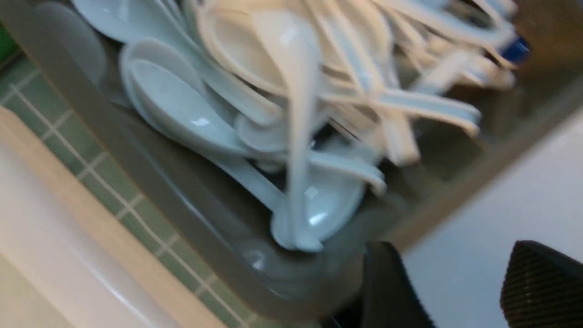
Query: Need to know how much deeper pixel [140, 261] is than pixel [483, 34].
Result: Approximately 2.4 inches.
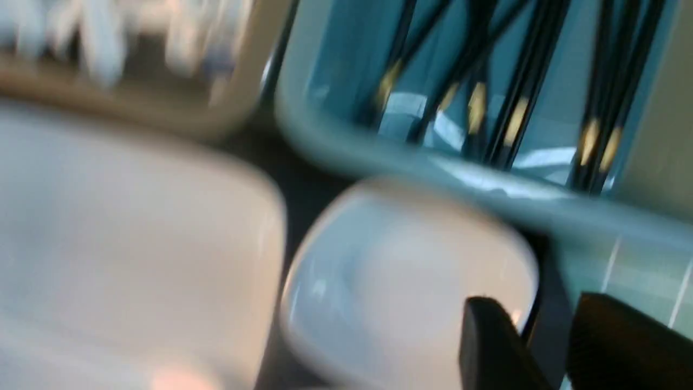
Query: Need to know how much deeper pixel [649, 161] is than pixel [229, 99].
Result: Approximately 2.7 inches.
